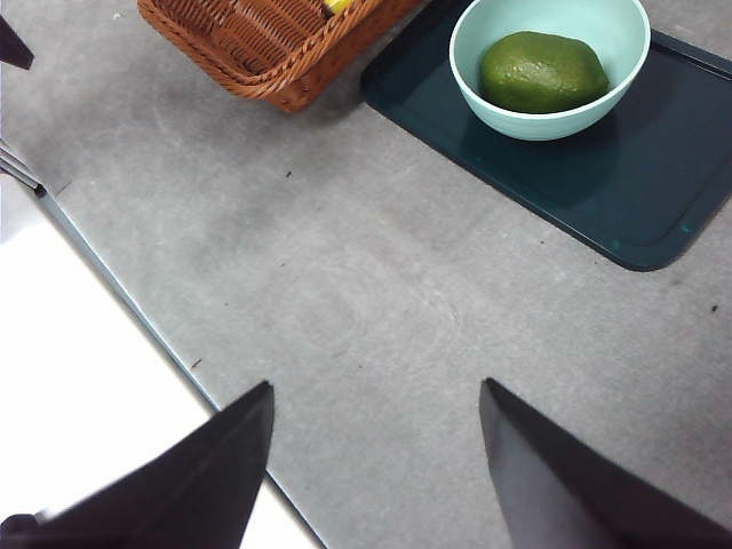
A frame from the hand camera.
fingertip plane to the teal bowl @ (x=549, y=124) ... 22 cm
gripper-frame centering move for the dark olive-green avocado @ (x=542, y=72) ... right: 10 cm / up: 7 cm
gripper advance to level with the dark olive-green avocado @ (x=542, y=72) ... 24 cm
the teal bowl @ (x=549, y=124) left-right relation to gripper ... right
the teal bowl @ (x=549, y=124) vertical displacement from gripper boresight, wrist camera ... up: 4 cm
